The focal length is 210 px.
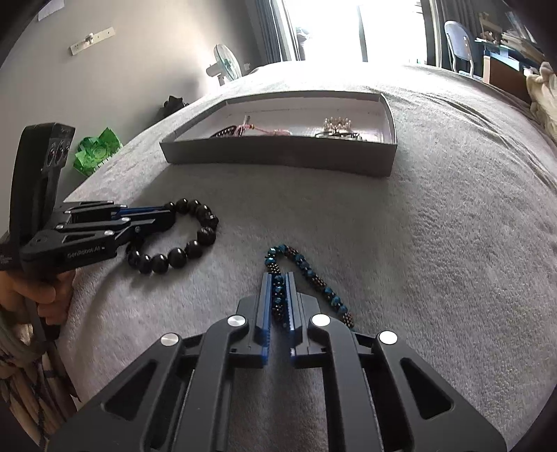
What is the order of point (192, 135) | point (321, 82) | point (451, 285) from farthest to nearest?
1. point (321, 82)
2. point (192, 135)
3. point (451, 285)

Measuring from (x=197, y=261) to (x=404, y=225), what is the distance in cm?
15.3

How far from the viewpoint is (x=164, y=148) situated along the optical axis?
0.25m

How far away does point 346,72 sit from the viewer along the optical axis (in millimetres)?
552

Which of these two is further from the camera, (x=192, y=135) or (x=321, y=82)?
(x=321, y=82)

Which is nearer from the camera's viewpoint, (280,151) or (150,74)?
(280,151)

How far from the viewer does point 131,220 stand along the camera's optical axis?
0.15 metres

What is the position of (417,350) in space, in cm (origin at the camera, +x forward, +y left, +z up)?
(8.2, -7.6, -6.6)

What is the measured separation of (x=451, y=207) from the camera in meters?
0.14

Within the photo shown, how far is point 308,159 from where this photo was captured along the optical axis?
0.20 m

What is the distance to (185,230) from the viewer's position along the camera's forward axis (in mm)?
172

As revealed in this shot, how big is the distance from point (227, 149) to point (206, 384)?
0.22 m

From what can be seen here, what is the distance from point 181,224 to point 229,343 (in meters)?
0.14

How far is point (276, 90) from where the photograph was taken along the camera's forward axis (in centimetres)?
46.9

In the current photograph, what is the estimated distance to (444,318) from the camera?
88 millimetres

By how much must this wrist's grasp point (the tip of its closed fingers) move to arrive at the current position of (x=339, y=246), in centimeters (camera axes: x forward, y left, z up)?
(0.8, -4.1, 2.4)

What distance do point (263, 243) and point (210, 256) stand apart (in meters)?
0.04

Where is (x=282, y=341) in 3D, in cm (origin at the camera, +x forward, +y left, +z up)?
(10.0, -0.3, -5.9)

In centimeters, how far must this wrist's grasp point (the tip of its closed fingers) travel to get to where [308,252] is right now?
3.0

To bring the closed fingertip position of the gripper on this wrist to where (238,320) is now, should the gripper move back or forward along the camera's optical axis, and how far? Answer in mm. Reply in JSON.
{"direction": "back", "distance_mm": 51}

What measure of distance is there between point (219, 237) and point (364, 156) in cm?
14.0

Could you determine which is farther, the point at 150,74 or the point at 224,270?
the point at 150,74

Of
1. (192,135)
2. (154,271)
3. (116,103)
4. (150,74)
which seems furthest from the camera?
(150,74)

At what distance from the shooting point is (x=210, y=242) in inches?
6.07

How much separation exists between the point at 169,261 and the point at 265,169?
129 mm

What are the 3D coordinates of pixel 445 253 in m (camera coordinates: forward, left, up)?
(0.113, -0.118, -0.017)

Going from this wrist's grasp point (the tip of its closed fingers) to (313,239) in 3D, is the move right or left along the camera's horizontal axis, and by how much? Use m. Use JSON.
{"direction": "right", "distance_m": 0.024}
